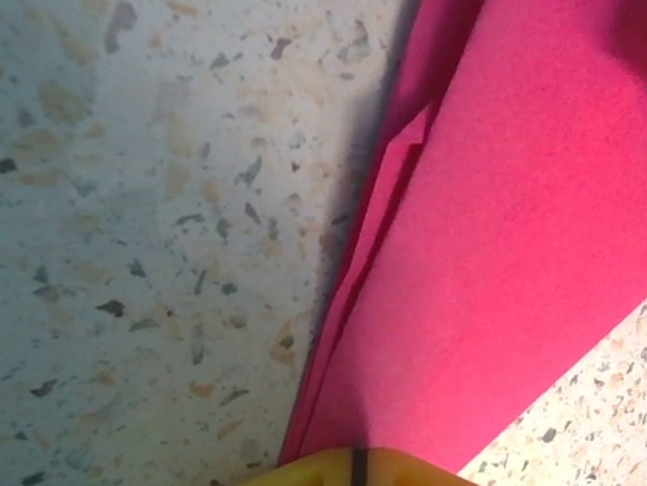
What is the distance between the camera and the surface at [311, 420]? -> 8.5 cm
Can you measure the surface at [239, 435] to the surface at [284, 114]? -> 4.2 cm
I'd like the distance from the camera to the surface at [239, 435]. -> 8.1 cm
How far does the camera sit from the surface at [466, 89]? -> 8.3 cm
